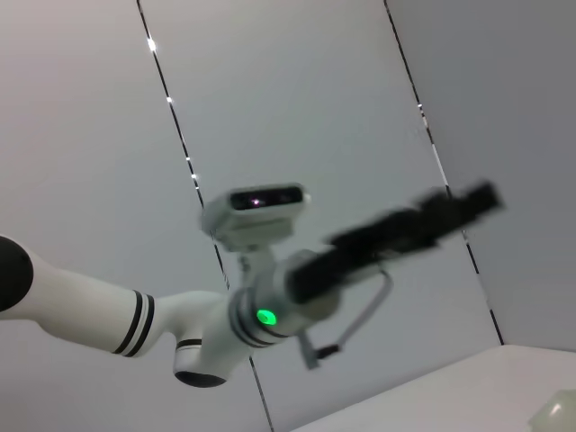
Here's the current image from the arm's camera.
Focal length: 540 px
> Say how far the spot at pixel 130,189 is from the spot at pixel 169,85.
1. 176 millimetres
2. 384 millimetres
1. 176 millimetres
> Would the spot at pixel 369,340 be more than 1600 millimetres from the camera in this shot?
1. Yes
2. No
2. No
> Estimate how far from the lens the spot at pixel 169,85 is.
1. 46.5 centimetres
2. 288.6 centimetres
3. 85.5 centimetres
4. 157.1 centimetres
3. 85.5 centimetres
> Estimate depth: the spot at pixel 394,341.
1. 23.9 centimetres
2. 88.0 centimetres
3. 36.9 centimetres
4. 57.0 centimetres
2. 88.0 centimetres
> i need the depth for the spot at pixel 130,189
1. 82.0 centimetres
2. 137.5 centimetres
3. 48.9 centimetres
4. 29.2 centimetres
1. 82.0 centimetres
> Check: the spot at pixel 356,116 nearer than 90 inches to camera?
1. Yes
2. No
1. Yes
